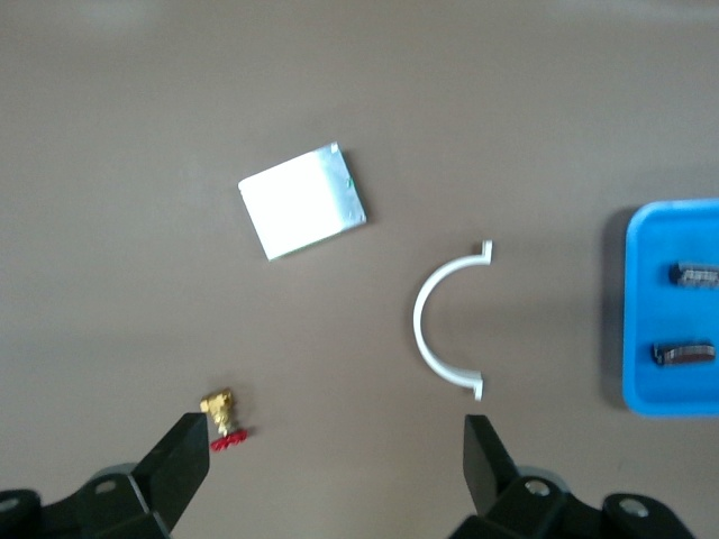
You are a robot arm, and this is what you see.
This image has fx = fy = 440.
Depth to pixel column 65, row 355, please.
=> 607 mm.
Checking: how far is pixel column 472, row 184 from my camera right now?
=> 547 mm.
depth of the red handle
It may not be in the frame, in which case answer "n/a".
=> 582 mm.
